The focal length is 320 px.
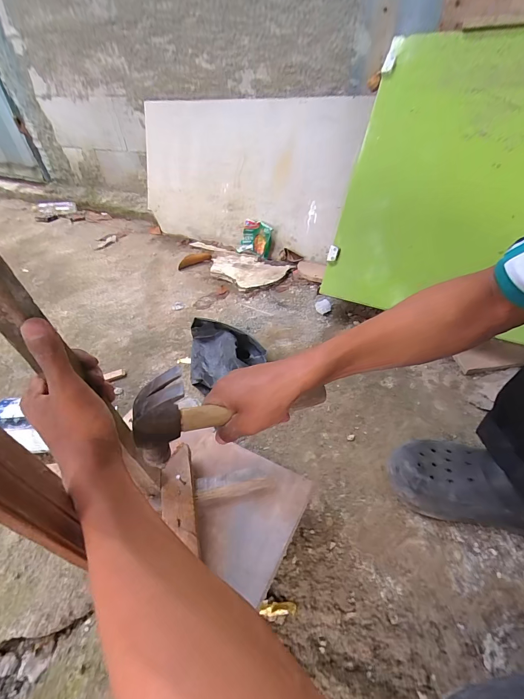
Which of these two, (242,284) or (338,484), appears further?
(242,284)

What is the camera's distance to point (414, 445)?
52.5 centimetres

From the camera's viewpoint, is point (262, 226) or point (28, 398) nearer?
point (28, 398)

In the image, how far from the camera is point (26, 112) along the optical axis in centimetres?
143.3

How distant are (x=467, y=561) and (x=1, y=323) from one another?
62.5cm

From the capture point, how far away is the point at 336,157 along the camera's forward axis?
3.507 feet

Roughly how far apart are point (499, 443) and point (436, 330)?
0.267 meters

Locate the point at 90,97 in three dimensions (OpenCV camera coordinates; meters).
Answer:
(-0.666, -0.976, 1.246)

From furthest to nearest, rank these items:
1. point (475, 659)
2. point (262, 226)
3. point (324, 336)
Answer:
point (262, 226) → point (324, 336) → point (475, 659)

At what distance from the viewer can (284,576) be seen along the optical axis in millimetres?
472

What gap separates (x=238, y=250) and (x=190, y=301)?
30.7cm

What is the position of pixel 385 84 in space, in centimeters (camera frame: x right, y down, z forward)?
(28.2, -60.6, 73.5)

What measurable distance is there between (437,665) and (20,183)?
8.057 ft

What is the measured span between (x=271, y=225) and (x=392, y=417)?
77.6cm

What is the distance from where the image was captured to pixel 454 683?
1.249 feet

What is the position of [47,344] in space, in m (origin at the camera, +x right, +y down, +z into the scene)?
(-0.164, -0.004, 0.246)

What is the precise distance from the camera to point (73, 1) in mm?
967

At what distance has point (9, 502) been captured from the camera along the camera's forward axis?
180 millimetres

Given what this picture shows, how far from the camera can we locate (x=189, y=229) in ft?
4.300

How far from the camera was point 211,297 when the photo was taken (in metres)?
1.000

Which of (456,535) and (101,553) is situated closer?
(101,553)

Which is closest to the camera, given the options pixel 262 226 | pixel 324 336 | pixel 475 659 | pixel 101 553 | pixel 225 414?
pixel 101 553

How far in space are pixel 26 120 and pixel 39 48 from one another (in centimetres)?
40.2
